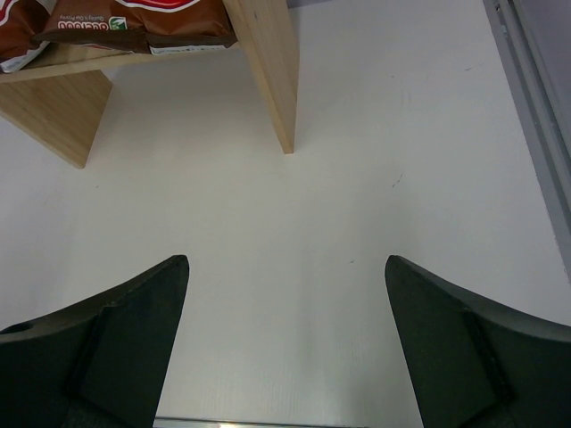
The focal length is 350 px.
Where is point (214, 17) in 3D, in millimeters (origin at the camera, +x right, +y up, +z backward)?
(-66, 178, -308)

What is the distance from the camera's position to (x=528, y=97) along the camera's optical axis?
1.624 feet

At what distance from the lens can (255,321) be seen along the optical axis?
44.8 cm

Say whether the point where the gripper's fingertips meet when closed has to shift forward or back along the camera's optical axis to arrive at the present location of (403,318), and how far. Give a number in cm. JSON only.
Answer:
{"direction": "back", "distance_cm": 2.2}

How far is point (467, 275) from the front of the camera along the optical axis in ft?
1.365

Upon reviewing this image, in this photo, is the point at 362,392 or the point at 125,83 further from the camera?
the point at 125,83

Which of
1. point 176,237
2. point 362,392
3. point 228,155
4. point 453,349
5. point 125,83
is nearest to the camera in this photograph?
point 453,349

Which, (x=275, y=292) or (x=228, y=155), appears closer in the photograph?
(x=275, y=292)

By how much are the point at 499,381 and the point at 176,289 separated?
0.356 feet

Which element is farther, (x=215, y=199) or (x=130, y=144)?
(x=130, y=144)

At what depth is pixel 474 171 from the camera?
18.34 inches

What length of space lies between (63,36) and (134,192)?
11.53 inches

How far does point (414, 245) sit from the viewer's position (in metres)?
0.444

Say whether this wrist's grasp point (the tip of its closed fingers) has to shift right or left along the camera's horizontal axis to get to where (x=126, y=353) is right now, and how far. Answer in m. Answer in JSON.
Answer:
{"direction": "left", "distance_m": 0.043}

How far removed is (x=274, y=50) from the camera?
43.7cm

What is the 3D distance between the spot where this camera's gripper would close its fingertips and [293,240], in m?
0.333

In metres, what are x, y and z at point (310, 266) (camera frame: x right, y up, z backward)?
(0.029, -0.064, -0.462)

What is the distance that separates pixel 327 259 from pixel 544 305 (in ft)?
0.821

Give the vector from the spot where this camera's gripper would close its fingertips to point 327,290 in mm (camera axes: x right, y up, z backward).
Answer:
(51, -73, -295)

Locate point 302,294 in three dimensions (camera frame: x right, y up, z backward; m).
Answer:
(0.017, -0.099, -0.449)

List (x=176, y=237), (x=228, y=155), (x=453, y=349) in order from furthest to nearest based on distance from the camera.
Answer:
(x=228, y=155) → (x=176, y=237) → (x=453, y=349)

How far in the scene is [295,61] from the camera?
1.911 feet

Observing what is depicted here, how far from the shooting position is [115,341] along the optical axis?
0.089m

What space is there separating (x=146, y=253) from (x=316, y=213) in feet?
0.856

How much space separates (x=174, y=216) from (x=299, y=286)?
228mm

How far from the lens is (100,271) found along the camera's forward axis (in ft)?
1.734

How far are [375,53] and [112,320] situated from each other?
0.614 m
